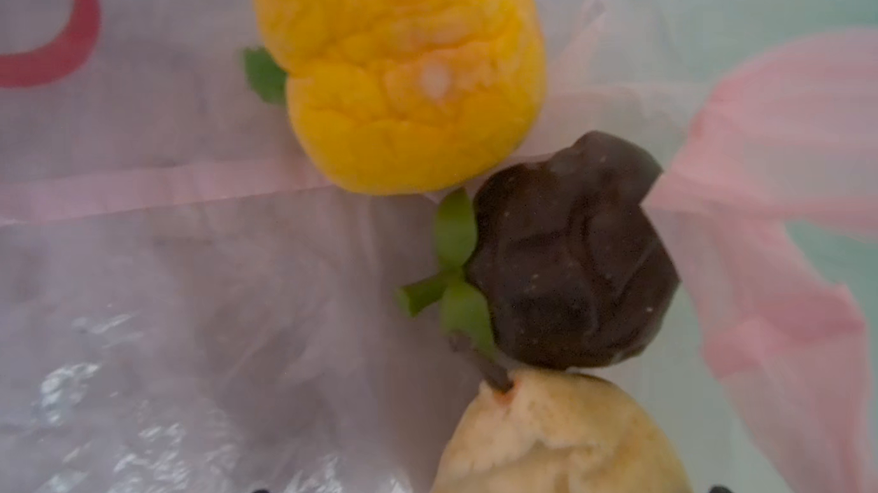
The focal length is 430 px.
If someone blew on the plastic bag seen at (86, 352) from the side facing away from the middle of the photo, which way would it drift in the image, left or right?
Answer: right
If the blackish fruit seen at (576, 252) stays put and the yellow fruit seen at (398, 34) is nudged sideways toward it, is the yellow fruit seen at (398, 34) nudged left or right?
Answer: right
